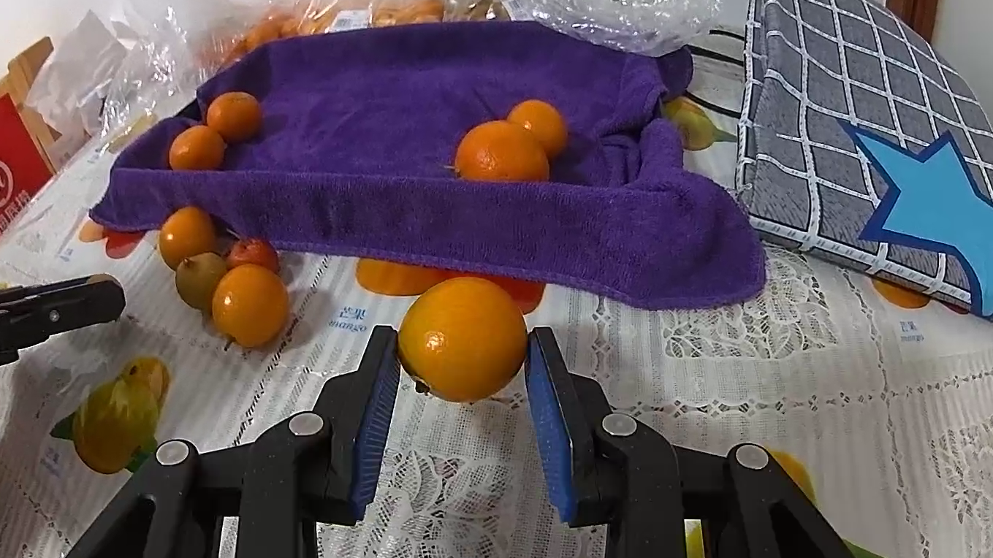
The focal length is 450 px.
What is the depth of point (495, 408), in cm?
14.1
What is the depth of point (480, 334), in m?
0.106
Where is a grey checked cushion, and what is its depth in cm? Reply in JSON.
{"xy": [833, 65], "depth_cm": 22.4}
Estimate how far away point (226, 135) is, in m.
0.281
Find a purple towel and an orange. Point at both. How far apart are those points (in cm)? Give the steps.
Purple towel: pixel (366, 115), depth ≈ 29.6 cm
Orange: pixel (496, 151), depth ≈ 18.3 cm
Offset across the image ≈ 9.1 cm
Depth offset = 29.6 − 18.3 = 11.3 cm
Straight-line distance = √(offset across the image² + depth offset²) = √(9.1² + 11.3²) = 14.5 cm
